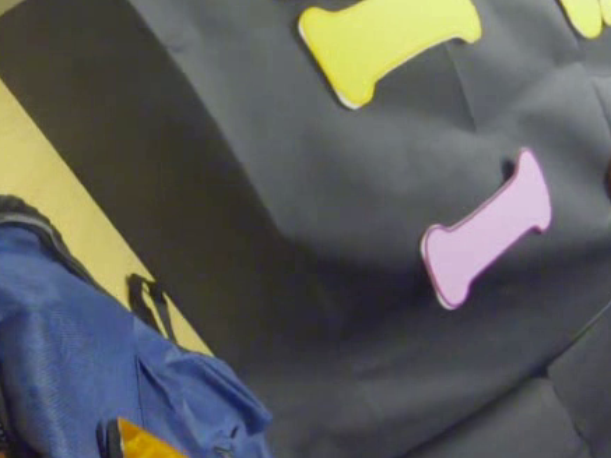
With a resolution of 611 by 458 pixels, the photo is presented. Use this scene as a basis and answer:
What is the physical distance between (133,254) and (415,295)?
1.485ft

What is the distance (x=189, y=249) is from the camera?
58.8 centimetres

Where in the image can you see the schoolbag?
(95,372)

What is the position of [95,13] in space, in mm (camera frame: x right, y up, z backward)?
(-210, 285, -412)

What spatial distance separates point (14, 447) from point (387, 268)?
0.63 m

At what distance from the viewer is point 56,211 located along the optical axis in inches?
14.87

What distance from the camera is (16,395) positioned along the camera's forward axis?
0.09 metres

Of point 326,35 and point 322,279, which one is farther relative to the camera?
point 322,279

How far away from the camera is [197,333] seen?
2.208 ft

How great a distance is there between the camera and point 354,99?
578 mm

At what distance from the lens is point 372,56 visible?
0.57 metres

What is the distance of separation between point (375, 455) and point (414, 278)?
1.425 feet

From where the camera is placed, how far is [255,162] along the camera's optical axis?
0.55m

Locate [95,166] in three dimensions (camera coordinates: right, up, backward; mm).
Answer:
(-252, 89, -494)

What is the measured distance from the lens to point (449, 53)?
61.3 cm

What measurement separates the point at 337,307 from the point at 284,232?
177 mm

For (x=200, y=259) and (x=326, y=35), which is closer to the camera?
(x=326, y=35)

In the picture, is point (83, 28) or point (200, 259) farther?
point (200, 259)
